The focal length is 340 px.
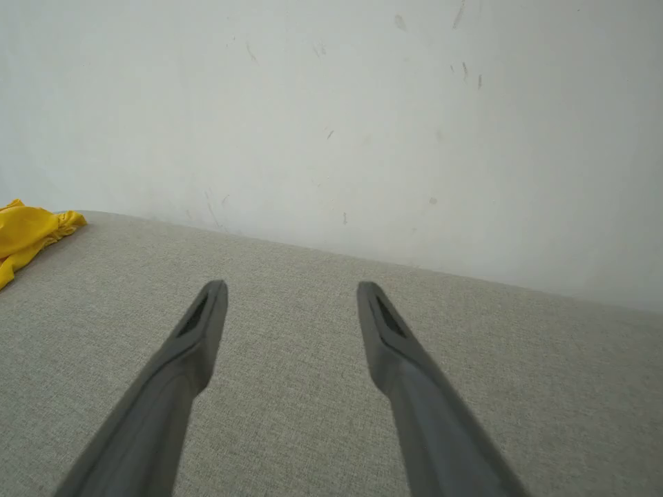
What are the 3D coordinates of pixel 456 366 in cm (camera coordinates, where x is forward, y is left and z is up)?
(27.1, -9.4, -9.0)

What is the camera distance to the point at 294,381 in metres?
0.245

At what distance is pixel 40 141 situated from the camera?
68.4 cm

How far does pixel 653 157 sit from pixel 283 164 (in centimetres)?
44.6

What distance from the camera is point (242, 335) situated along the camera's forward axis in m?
0.280

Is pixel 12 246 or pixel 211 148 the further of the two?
pixel 211 148

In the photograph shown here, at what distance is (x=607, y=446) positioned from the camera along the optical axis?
0.222 m

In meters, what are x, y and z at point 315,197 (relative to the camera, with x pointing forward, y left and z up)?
(0.542, 0.027, 0.082)

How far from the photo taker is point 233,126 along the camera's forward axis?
1.728 feet

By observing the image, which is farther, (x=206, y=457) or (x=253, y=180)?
(x=253, y=180)

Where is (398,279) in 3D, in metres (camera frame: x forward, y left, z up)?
(0.387, -0.073, -0.034)

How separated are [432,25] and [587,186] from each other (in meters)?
0.257

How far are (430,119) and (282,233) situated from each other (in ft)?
0.973

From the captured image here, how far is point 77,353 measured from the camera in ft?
0.829

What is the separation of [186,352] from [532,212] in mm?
476

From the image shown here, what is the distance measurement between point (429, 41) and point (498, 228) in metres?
0.249

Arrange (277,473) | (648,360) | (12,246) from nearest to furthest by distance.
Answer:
1. (277,473)
2. (648,360)
3. (12,246)

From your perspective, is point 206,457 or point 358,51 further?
point 358,51

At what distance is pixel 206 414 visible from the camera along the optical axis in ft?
0.712

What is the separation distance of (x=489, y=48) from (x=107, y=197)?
74.6 centimetres

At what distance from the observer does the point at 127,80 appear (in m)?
0.544

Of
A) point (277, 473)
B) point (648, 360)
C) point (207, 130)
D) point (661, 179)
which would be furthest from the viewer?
point (207, 130)

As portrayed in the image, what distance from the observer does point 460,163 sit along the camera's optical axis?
0.453 metres
